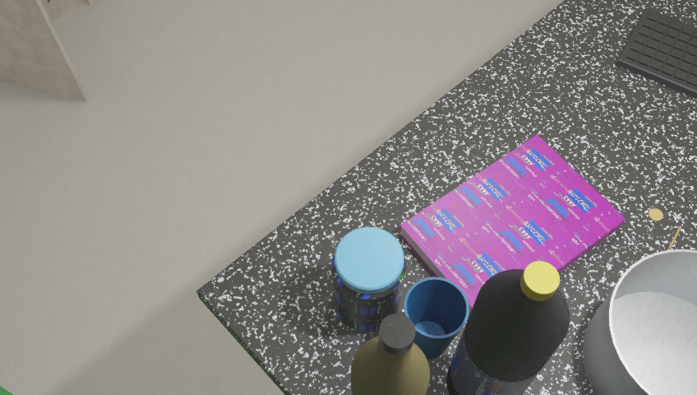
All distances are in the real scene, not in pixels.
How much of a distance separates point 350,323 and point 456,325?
132 millimetres

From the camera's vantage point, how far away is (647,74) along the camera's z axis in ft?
3.645

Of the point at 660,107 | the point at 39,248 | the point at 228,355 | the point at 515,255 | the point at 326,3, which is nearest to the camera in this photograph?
the point at 515,255

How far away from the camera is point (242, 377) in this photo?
170.6cm

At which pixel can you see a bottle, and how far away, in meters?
[510,332], 0.646 meters

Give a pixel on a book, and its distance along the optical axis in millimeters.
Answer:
(511, 220), 962 millimeters

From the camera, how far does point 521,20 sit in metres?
2.282

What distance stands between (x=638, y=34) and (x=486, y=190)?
39.6cm

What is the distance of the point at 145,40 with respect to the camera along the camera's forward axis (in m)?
2.239

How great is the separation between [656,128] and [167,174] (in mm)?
1327

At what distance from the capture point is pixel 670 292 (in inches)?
36.47

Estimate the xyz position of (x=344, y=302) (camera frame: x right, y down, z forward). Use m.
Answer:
(-0.004, 0.123, 0.847)

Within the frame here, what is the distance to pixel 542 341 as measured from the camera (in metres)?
0.647

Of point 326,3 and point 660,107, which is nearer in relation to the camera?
point 660,107

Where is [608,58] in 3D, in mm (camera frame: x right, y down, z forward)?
(409, -218, 1137)

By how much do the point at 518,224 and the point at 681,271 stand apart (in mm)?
204

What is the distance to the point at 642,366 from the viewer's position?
0.884 meters

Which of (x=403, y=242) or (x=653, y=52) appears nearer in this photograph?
(x=403, y=242)

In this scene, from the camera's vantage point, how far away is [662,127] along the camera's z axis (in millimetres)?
1070
